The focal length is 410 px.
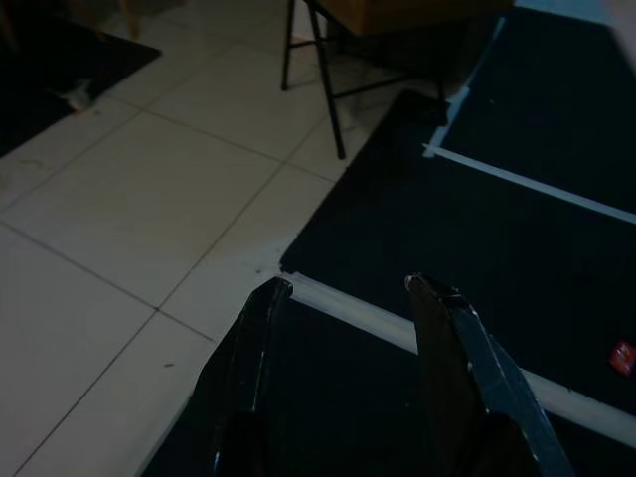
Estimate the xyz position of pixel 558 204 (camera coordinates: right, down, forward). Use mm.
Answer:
(646, -88, 1111)

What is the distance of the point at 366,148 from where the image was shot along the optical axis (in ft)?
4.073

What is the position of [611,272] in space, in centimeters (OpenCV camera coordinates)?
(68.5, 8.6, 96.4)

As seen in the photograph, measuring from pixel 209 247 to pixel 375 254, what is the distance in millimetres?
405

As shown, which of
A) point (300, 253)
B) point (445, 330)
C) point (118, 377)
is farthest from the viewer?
point (300, 253)

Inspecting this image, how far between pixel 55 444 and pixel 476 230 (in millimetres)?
998

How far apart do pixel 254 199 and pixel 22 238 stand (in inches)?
22.67

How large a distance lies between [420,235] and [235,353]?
983 millimetres

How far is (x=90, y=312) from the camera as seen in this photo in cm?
88.9

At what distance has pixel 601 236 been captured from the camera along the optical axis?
1041mm

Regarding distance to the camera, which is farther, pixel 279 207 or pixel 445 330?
pixel 279 207

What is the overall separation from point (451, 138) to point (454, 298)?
1.297 meters

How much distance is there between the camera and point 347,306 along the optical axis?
88.9 centimetres

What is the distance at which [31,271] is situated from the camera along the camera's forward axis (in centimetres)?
94.7

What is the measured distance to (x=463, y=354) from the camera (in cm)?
7.3

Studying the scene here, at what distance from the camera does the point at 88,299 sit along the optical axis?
2.980ft

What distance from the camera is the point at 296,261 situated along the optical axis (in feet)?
3.167

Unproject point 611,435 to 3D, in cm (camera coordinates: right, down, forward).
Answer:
(52.0, 35.7, 73.5)

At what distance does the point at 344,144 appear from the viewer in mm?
1258

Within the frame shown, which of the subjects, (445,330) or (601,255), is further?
(601,255)

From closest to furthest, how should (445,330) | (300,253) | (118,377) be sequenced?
(445,330), (118,377), (300,253)

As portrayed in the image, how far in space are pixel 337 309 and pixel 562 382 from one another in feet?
1.506

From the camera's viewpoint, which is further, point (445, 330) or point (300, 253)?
point (300, 253)
